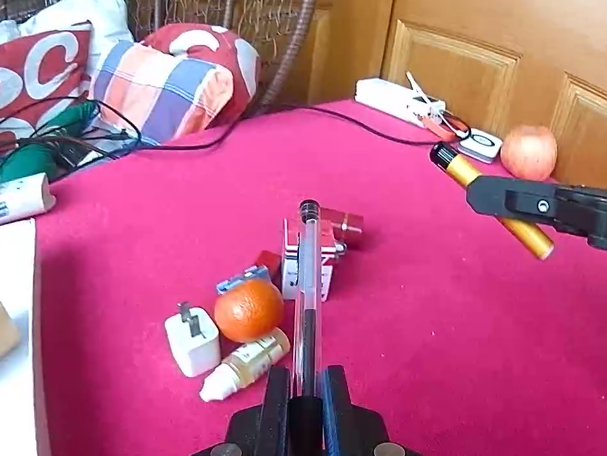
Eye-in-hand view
To get the white plug out of the picture by the longest sideways route, do I slide it right or left?
Right
If the white plug and the power strip swapped places, would the white plug look smaller to the camera afterward?
Yes
Does the small dropper bottle at x=243, y=365 fail to be nearer the lens than the apple?
No
If depth is the z coordinate along the optical axis, pointing away from the lens, is the depth of the power strip higher than that of the white plug?
Yes
Working leftmost-first in the camera view, which should be grasped before the other, the power strip or the tangerine at x=249, y=310?
The tangerine
If a photographer sorted just the tangerine at x=249, y=310 and the apple into near and far layers, would the tangerine at x=249, y=310 go in the foreground or the background?
The foreground
